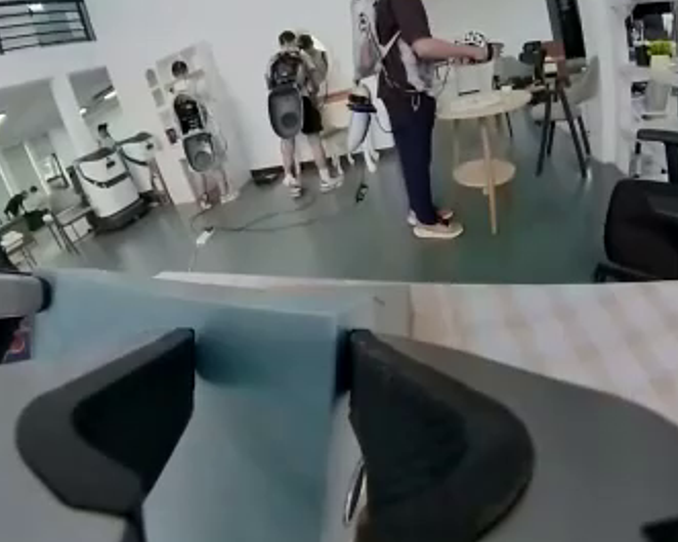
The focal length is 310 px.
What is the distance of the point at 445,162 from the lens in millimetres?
2767

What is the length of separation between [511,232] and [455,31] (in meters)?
4.347

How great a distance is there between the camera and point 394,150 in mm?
3377

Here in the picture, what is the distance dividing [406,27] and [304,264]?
1.463 meters

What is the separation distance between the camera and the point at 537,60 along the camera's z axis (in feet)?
12.147

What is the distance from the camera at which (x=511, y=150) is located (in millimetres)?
2632

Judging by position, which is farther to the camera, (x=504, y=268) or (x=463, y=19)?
(x=463, y=19)

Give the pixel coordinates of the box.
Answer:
[240, 473]

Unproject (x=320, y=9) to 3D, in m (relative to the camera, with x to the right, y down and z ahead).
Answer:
(-0.072, -2.603, 2.418)

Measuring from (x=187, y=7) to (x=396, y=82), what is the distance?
3.200m

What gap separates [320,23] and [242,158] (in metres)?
1.923

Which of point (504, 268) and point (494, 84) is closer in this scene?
point (504, 268)

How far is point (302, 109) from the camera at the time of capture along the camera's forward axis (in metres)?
2.585

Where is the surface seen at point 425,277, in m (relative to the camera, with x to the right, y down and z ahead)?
(0.446, 0.039, 1.668)

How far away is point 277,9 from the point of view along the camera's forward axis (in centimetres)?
245.6

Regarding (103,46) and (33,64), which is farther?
(103,46)

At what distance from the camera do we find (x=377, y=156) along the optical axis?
333.6cm

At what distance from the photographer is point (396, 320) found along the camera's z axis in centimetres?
42.1
